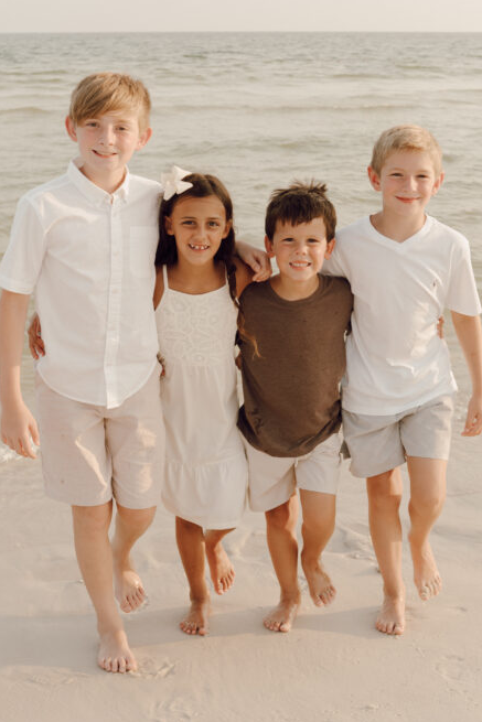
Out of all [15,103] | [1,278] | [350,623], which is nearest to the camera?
[1,278]

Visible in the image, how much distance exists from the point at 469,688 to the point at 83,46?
162 feet

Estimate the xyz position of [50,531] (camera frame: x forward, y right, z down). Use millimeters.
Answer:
(3727, -757, 677)

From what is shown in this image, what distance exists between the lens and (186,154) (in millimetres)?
12544

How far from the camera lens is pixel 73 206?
2.64 meters

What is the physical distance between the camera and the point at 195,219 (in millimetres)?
2759

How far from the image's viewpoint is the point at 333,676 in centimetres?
281

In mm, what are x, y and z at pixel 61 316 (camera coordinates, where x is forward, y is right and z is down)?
(2698, -521, -128)

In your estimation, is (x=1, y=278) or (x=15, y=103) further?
(x=15, y=103)

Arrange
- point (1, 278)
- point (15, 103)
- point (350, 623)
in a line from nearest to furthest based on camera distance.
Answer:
1. point (1, 278)
2. point (350, 623)
3. point (15, 103)

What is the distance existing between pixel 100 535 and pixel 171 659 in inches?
17.4

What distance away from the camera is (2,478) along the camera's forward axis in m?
4.21

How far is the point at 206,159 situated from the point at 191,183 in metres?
9.72

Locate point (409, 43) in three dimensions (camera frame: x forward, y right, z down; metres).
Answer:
(61.78, 11.31, -21.29)

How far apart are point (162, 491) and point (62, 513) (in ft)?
3.21

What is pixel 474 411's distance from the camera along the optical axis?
3.08m

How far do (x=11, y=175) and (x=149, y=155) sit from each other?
7.17ft

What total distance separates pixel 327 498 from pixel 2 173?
8.80 metres

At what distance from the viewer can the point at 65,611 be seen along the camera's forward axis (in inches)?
125

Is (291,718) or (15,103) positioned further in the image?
(15,103)

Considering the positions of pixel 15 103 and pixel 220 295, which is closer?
pixel 220 295

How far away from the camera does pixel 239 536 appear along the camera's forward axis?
366cm

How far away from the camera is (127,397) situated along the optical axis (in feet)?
9.13
